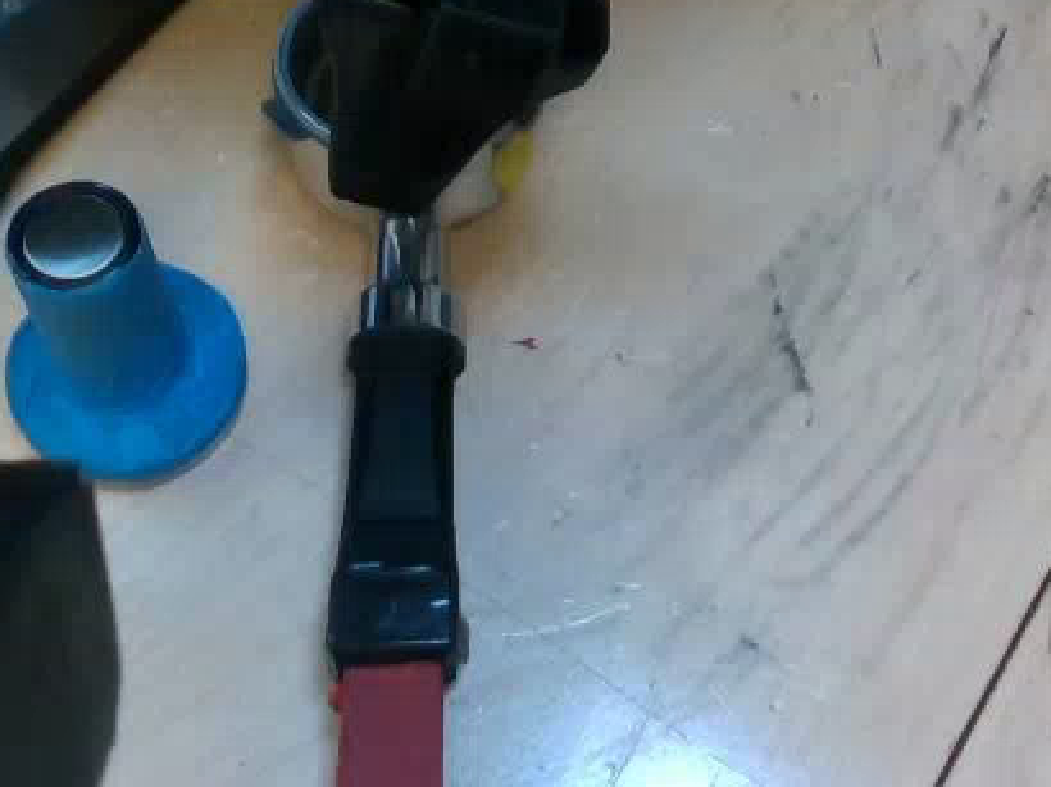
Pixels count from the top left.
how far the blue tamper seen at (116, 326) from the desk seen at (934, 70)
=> 22 centimetres
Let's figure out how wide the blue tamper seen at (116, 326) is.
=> 5 centimetres
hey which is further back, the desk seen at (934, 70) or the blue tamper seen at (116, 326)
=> the desk
